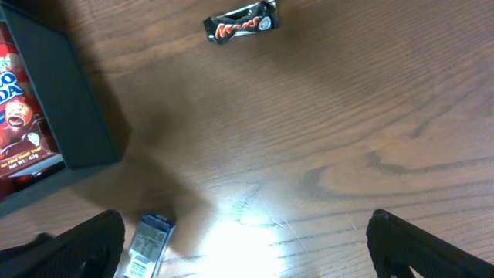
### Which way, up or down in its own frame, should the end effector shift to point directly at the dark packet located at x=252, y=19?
up

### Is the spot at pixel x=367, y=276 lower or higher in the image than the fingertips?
lower

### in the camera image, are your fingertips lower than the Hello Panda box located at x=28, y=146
yes

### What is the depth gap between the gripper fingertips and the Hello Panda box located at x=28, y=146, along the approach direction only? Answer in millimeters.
approximately 137 mm

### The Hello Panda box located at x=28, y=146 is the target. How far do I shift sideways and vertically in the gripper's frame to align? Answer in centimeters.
left: 20.6 cm / down: 3.4 cm

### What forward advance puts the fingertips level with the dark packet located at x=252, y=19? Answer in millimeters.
approximately 225 mm

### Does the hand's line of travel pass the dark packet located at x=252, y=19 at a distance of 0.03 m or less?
no

